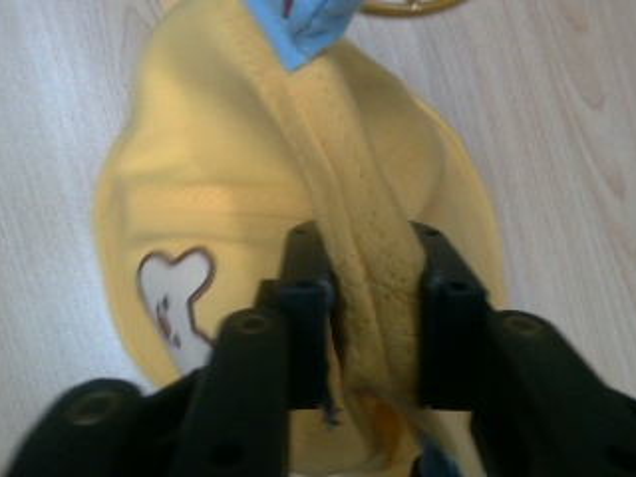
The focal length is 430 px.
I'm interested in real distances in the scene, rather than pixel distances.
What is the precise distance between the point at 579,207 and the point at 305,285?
21.2 cm

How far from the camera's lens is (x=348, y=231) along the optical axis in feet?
0.281

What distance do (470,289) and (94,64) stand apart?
19.5 centimetres

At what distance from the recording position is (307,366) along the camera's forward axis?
0.080 m

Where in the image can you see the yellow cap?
[195, 187]

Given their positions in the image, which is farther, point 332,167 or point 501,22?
point 501,22

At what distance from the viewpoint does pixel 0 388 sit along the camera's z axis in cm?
19.1

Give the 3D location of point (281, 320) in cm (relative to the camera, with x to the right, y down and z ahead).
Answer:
(-0.6, 1.4, 7.4)

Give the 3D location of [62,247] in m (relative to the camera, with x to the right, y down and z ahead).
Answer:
(-0.115, 0.004, 0.194)

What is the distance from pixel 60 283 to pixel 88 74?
95 mm

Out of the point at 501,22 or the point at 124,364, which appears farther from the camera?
the point at 501,22

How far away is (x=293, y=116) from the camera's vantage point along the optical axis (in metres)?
0.087

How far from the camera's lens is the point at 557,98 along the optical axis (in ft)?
0.753

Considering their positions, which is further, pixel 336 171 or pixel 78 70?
pixel 78 70

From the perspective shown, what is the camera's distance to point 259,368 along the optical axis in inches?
2.46

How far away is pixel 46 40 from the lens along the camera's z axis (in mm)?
191

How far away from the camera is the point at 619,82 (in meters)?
0.235

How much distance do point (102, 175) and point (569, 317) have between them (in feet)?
0.815
